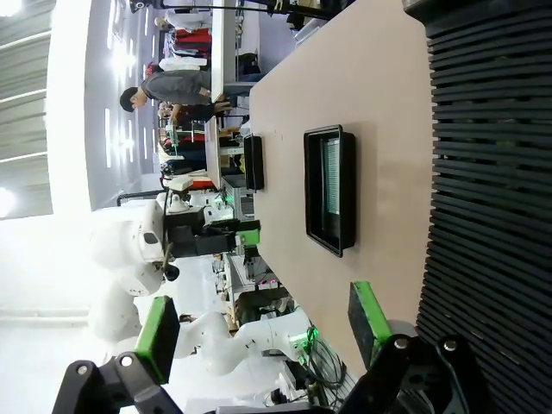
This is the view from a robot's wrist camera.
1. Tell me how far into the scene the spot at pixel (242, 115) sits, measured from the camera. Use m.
Approximately 4.826m.
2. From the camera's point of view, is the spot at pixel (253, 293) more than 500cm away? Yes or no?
No.
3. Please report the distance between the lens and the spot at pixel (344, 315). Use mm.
Approximately 508mm.
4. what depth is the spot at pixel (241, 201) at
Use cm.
Approximately 256.6cm.
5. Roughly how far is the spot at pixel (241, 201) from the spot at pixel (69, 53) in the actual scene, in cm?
Approximately 332.1cm.
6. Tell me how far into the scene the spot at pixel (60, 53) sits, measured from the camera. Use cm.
Approximately 312.3cm.
